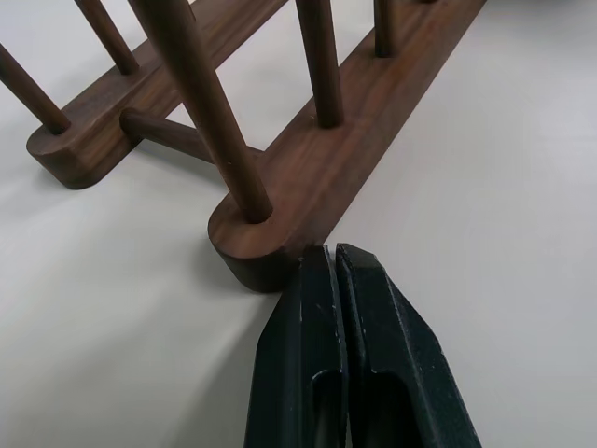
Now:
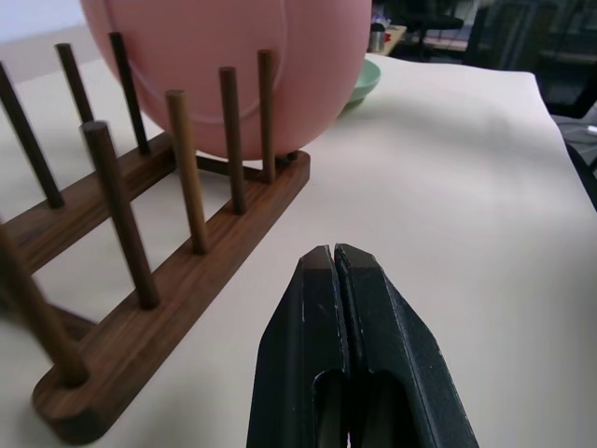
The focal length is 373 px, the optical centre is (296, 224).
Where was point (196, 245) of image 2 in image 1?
[381, 43]
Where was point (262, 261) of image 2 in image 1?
[465, 71]
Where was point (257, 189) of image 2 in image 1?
out of view
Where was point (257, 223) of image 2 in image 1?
[458, 13]
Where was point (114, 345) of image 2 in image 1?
[295, 172]
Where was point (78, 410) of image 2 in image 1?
[268, 249]
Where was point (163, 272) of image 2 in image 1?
[340, 80]
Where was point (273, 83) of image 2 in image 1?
out of view
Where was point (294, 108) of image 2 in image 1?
out of view
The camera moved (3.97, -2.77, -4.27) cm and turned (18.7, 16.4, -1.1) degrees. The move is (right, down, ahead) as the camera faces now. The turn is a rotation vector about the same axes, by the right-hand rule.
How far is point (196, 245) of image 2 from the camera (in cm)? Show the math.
In image 1: (381, 43)
Lens distortion: small
Without the rotation = (381, 43) rotated by (-18.7, -16.4, 1.1) degrees = (271, 180)
Disparity in x = 271 - 196 = 75 px
Pixels from centre = 271 - 296 = -25 px
Depth = (focal length × move right - pixels from centre × move ahead) / disparity = (373 × 3.97 - (-25) × (-4.27)) / 75 = (1480.81 - 106.75) / 75 = 1374.06 / 75 = 18.3 cm
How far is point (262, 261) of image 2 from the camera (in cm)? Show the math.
In image 1: (465, 71)
Lens distortion: small
Without the rotation = (465, 71) rotated by (-18.7, -16.4, 1.1) degrees = (342, 209)
Disparity in x = 342 - 262 = 80 px
Pixels from centre = 342 - 296 = 46 px
Depth = (focal length × move right - pixels from centre × move ahead) / disparity = (373 × 3.97 - 46 × (-4.27)) / 80 = (1480.81 - (-196.42)) / 80 = 1677.23 / 80 = 21.0 cm
